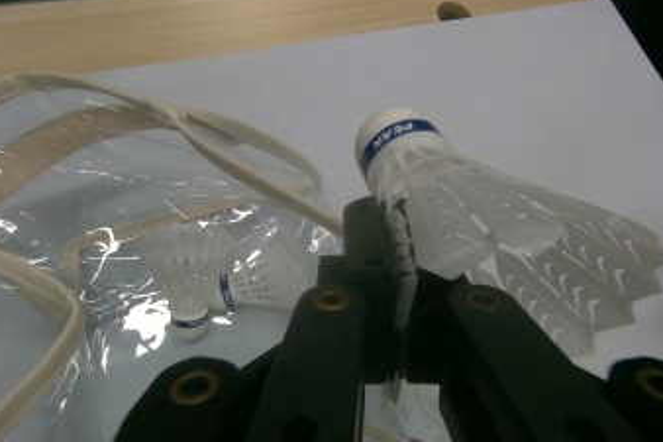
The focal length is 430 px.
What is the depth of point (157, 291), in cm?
32.4
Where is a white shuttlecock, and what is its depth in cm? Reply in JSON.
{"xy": [183, 248], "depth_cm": 31.5}
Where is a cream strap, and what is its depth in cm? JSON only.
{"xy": [22, 276], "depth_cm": 18.5}
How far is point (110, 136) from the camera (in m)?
0.27
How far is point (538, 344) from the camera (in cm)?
6.2
